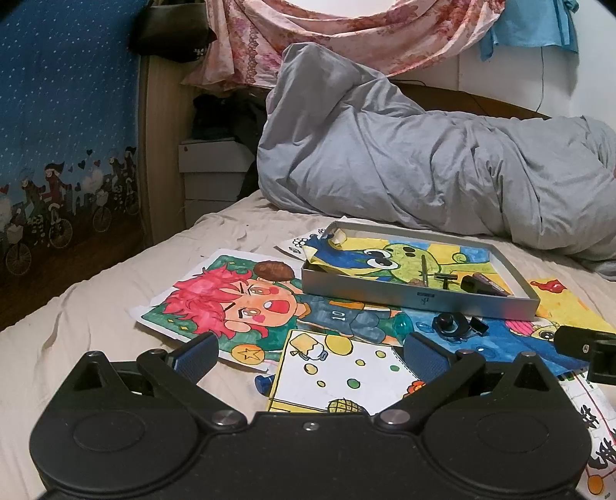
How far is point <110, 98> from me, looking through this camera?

That's 686 mm.

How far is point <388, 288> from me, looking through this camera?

That's 361 mm.

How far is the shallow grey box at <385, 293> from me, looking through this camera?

That's 365 mm.

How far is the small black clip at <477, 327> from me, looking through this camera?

That's 315 mm.

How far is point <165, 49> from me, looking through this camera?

That's 767 mm.

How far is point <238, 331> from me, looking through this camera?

That's 303 mm.

